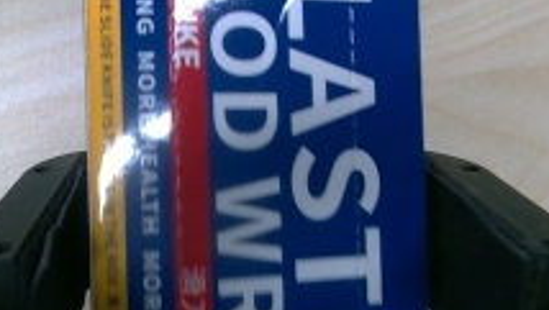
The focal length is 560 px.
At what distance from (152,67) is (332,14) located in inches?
1.14

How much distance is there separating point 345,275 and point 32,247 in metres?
0.046

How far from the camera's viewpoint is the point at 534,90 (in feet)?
0.529

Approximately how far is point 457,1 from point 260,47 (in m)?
0.089

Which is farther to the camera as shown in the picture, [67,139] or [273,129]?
[67,139]

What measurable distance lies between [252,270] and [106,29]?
42 millimetres

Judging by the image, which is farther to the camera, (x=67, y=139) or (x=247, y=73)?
(x=67, y=139)

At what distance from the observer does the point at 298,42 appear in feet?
0.283

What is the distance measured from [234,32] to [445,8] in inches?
3.48

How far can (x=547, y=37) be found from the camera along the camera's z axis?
0.163 m

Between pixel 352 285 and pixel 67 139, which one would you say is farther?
pixel 67 139

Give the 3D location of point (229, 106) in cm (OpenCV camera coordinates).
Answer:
(-0.7, -0.7, 8.3)

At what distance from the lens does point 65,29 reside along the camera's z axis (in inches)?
4.92

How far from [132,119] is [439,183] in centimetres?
4.9

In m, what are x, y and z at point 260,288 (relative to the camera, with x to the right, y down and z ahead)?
(-0.002, 0.020, 0.084)

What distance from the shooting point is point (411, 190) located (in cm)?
9.1

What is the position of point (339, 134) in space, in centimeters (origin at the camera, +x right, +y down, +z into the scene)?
(1.0, -0.3, 8.8)

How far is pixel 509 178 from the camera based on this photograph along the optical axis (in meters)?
0.158

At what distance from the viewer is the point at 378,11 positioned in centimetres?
9.0

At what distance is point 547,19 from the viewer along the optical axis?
0.163m

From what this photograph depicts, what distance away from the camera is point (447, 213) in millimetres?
89
